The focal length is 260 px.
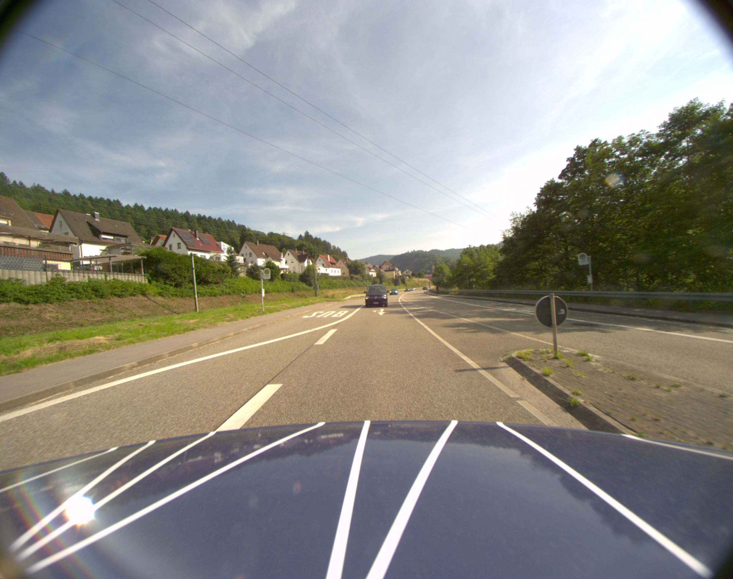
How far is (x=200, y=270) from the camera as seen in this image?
1520 inches

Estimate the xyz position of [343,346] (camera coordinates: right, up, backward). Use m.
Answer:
(-0.72, -1.60, -7.62)

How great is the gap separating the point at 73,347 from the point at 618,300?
2309 cm

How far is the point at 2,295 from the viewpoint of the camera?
19456 mm

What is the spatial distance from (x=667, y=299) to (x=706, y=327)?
3476 mm

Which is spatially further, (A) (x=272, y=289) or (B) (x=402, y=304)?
(A) (x=272, y=289)

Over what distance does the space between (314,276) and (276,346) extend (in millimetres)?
67325

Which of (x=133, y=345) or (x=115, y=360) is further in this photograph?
(x=133, y=345)

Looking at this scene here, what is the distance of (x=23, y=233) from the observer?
27.6 metres

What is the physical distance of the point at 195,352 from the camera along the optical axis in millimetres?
7507

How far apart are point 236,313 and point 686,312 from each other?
73.0ft

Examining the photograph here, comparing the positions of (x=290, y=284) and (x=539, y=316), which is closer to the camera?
(x=539, y=316)

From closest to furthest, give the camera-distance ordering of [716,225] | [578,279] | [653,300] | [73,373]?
[73,373] < [716,225] < [653,300] < [578,279]

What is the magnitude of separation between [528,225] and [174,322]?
3311 cm

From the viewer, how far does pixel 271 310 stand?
19.0 meters

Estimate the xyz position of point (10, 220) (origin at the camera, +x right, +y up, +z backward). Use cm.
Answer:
(-4197, 846, -3024)

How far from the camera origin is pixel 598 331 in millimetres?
8747

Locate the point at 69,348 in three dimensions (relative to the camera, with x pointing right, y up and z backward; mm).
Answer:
(-8026, -1500, -6919)

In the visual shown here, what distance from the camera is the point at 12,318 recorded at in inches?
744

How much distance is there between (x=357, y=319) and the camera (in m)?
14.4

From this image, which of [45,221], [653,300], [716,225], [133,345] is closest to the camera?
[133,345]

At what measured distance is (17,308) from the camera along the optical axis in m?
19.8

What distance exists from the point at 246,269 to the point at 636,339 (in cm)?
6180
